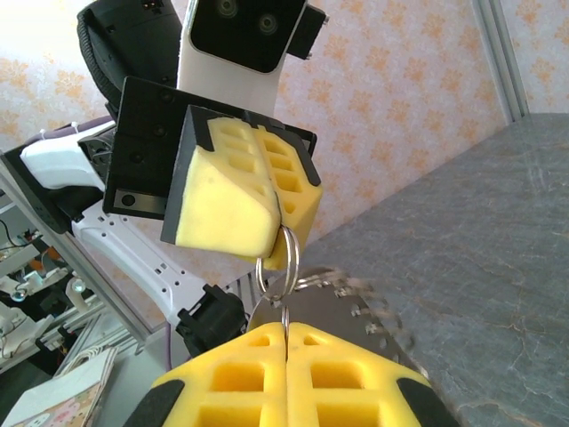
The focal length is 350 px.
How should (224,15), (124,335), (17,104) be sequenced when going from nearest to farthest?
1. (224,15)
2. (17,104)
3. (124,335)

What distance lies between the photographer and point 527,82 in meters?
0.77

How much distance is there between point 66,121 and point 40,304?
82.1 centimetres

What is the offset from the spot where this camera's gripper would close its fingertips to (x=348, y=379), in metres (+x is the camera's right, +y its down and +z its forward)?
(0.012, 0.000, -0.020)

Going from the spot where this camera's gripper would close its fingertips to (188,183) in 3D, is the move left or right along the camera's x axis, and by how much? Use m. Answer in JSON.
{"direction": "left", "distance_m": 0.033}

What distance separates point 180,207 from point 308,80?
26.45 inches

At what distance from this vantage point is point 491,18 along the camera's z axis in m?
0.74

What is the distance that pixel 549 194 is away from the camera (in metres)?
0.53

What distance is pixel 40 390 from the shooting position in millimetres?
747

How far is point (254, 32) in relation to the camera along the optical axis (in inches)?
5.79

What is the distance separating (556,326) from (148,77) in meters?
0.44

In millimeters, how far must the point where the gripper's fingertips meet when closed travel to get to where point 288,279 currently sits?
17

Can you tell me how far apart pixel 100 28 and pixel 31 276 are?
118.3 centimetres

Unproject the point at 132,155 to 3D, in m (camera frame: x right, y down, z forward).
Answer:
(-0.070, -0.025, 0.155)

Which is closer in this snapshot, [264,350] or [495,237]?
[264,350]

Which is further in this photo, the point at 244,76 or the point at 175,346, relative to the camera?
the point at 175,346

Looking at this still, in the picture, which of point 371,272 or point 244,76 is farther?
point 371,272

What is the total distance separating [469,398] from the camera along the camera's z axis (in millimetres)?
337

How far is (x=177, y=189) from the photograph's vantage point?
0.13m

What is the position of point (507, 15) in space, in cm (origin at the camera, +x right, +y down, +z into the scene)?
(46.4, -41.3, 72.9)

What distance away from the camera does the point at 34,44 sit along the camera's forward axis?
2.056 feet

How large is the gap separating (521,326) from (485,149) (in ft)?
1.64

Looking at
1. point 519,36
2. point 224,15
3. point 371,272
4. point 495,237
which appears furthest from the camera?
point 519,36

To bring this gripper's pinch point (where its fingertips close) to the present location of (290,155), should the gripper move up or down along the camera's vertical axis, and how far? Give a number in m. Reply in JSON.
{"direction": "up", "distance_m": 0.058}

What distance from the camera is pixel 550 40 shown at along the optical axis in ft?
2.20

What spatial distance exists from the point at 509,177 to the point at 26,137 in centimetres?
91.2

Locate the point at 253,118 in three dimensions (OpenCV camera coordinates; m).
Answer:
(-0.015, -0.041, 0.154)
